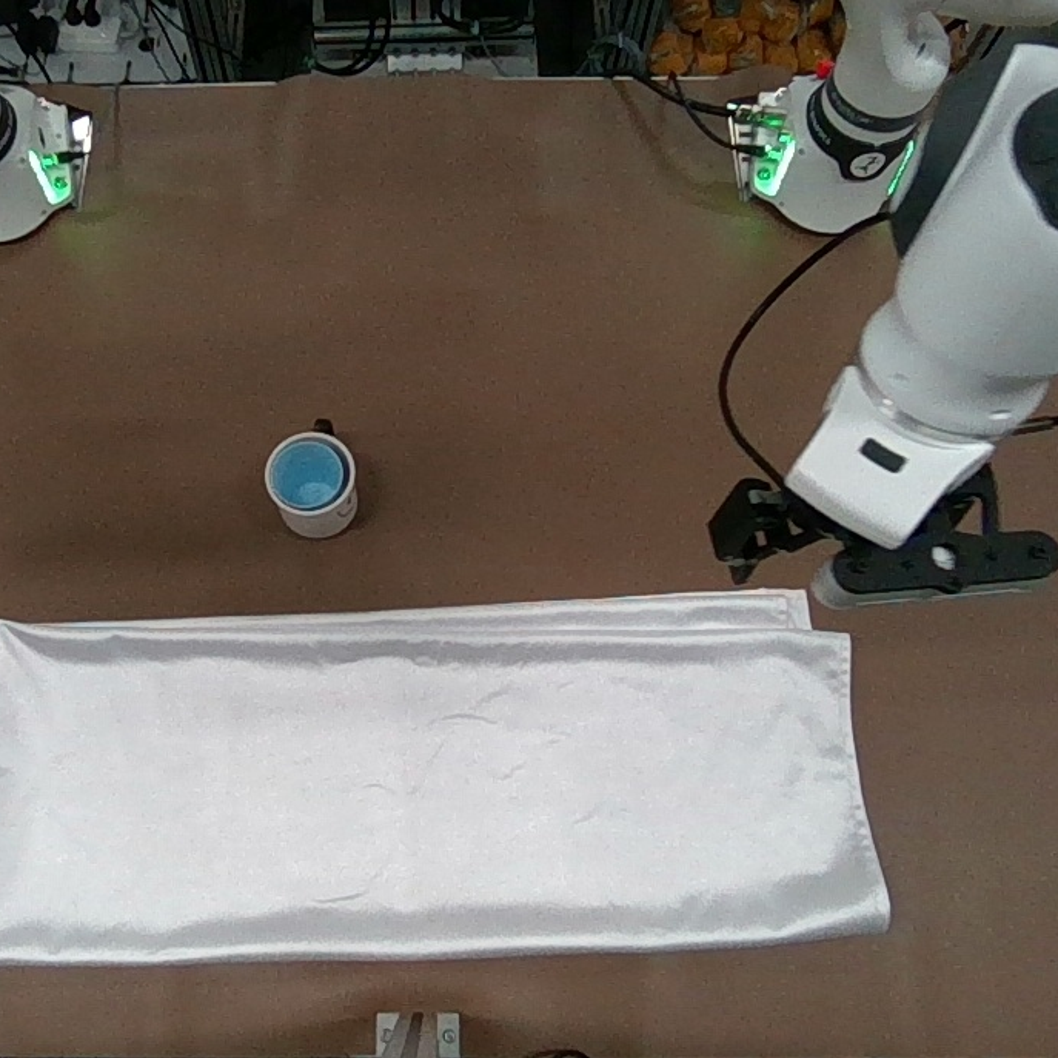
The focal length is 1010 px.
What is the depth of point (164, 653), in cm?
107.8
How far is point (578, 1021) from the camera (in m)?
0.962
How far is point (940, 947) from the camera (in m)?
0.977
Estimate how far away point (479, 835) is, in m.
1.016
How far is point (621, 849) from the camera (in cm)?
100.7
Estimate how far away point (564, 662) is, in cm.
106.6
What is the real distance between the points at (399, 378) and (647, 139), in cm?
47.0
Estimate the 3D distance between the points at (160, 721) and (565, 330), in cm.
65.2
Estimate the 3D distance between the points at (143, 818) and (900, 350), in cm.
83.3
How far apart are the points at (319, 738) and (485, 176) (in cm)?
73.4
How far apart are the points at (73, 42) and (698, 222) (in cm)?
165.3
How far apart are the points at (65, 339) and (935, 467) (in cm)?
102.7
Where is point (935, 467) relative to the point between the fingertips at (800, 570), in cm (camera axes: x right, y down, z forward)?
-1.7, -5.2, -20.9
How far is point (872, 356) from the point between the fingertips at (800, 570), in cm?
23.5
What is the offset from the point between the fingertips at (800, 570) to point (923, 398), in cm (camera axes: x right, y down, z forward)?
-3.0, -8.3, -22.3
